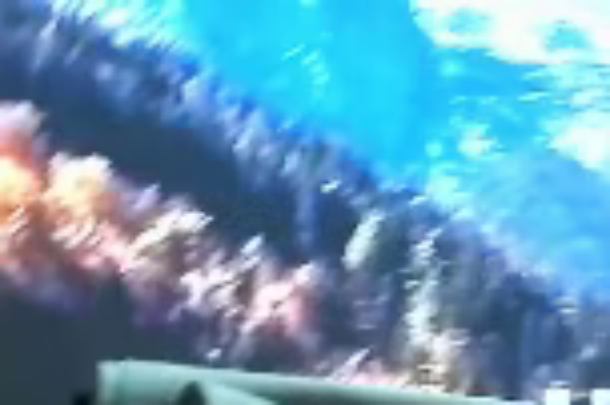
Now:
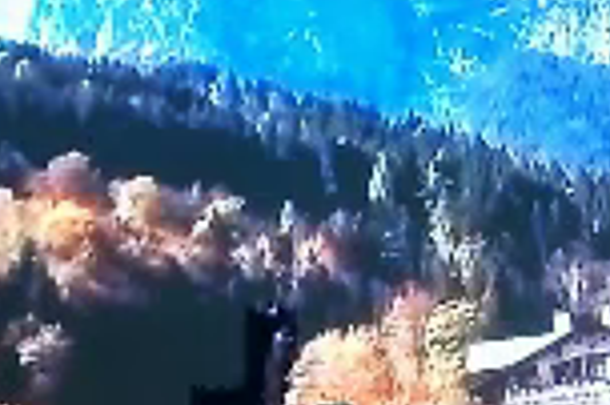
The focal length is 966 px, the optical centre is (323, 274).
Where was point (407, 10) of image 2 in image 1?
[431, 65]
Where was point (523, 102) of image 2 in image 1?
[535, 203]
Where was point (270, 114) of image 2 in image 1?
[254, 134]
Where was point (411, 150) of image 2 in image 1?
[403, 220]
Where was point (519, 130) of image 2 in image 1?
[524, 233]
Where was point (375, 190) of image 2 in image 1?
[352, 252]
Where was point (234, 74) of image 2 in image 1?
[220, 75]
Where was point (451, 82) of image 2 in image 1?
[462, 159]
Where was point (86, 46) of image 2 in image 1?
out of view
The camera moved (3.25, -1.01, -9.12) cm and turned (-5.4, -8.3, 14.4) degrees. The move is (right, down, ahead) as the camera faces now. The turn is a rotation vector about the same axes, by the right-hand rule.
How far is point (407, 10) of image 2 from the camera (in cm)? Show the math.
Same point in image 1: (431, 65)
Lens distortion: small
Without the rotation = (431, 65) rotated by (5.4, 8.3, -14.4) degrees = (509, -78)
Disparity in x = 509 - 407 = 102 px
Pixels from centre = 509 - 323 = 186 px
Depth = (focal length * move right - pixels from centre * move ahead) / disparity = (966 * 3.25 - 186 * (-9.12)) / 102 = (3139.5 - (-1696.32)) / 102 = 4835.82 / 102 = 47.4 cm
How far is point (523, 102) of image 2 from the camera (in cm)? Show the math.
Same point in image 1: (535, 203)
Lens distortion: small
Without the rotation = (535, 203) rotated by (5.4, 8.3, -14.4) degrees = (652, 34)
Disparity in x = 652 - 523 = 129 px
Pixels from centre = 652 - 323 = 329 px
Depth = (focal length * move right - pixels from centre * move ahead) / disparity = (966 * 3.25 - 329 * (-9.12)) / 129 = (3139.5 - (-3000.48)) / 129 = 6139.98 / 129 = 47.6 cm
